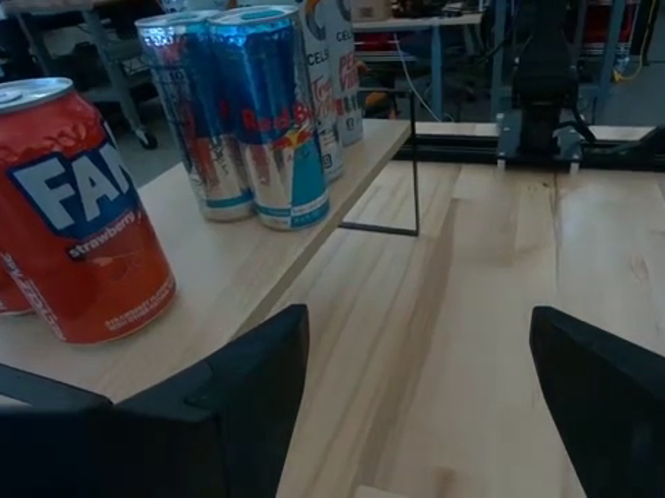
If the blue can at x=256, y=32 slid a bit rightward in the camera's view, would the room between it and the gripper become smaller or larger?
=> smaller
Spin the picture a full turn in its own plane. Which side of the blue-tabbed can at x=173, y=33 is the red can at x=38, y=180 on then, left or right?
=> left
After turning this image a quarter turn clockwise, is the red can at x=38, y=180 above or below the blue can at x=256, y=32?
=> above
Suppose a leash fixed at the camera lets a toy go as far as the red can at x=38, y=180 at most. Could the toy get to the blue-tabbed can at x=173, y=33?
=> no
